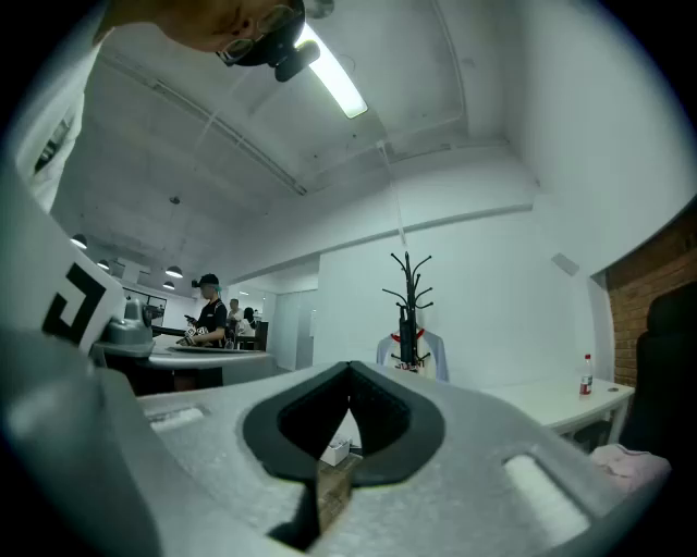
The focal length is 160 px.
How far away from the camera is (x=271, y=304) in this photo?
214.63 inches

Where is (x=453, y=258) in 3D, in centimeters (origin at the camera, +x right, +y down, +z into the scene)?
(91.7, -16.7, 129.2)

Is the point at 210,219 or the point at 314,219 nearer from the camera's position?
the point at 314,219

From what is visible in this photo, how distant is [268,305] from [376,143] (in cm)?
550.2

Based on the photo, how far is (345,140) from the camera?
192.6 cm

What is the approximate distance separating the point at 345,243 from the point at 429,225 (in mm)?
960

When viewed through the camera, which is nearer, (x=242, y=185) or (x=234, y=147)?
(x=234, y=147)

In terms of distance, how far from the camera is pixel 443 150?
5.137 feet

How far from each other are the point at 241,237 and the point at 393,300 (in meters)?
4.51

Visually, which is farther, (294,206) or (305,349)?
(305,349)

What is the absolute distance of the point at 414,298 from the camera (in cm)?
106.2

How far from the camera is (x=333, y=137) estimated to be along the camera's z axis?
1883 millimetres

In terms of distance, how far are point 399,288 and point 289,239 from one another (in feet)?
6.67

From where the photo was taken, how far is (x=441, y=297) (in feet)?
4.11

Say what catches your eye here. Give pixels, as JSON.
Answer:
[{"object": "white table", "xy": [555, 396]}]

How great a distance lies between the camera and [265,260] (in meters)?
2.91

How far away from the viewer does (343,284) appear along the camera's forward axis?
1841mm

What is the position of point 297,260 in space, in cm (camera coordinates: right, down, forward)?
(-78.9, -26.4, 248.4)
